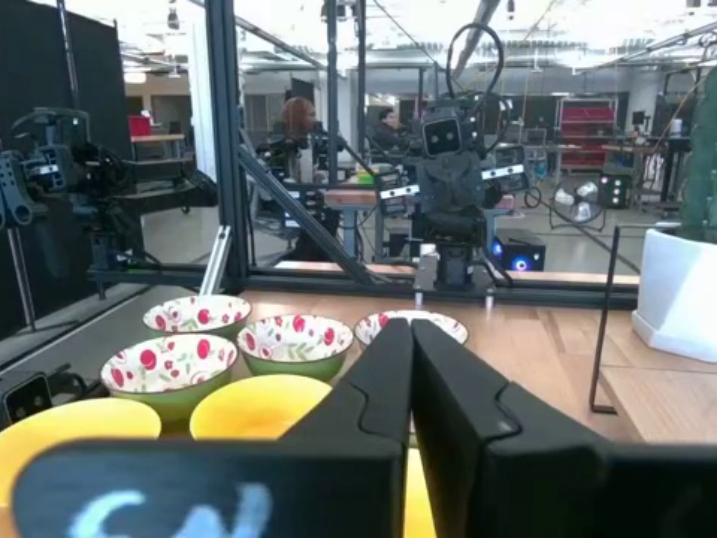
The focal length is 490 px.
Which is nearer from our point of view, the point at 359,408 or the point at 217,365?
the point at 359,408

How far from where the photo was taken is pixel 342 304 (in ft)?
2.414

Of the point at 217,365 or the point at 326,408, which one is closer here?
the point at 326,408

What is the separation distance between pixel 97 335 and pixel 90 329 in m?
0.099

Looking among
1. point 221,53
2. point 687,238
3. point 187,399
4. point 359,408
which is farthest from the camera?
point 221,53

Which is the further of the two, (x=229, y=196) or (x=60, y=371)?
(x=229, y=196)

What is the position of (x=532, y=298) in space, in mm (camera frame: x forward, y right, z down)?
(728, 264, 44)

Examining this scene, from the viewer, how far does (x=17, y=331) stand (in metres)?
2.385

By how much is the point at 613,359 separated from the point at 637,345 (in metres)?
0.061

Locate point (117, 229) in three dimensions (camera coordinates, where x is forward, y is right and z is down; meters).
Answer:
(0.810, -0.405, -0.067)

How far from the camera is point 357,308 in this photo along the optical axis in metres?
0.721

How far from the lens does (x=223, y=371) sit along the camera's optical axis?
1.371ft

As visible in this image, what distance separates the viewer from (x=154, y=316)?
547 millimetres

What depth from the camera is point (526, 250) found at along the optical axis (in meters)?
2.575

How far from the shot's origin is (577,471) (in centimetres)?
3.9

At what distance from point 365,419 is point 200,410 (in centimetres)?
34.7

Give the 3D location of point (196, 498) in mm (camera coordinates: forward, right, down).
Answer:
(35, -12, 17)

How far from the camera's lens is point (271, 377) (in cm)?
42.1

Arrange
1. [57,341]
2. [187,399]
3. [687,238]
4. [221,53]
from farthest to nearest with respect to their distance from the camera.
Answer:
[57,341]
[221,53]
[687,238]
[187,399]

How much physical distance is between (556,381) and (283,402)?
0.946 feet

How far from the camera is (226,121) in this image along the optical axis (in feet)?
2.414

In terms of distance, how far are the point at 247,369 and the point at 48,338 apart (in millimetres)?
2344

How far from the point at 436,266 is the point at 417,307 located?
0.076 meters
